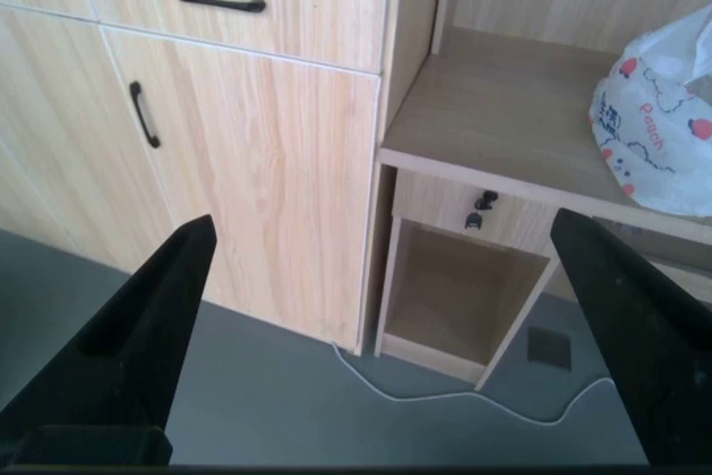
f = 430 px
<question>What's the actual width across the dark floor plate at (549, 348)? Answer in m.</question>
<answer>0.107 m.</answer>
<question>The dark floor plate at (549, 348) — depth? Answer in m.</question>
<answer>1.082 m.</answer>
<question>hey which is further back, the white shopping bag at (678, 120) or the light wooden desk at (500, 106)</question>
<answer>The light wooden desk.</answer>
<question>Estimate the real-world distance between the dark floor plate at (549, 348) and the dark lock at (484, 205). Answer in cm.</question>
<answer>65.1 cm.</answer>
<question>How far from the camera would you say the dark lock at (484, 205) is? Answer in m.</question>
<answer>0.609 m.</answer>
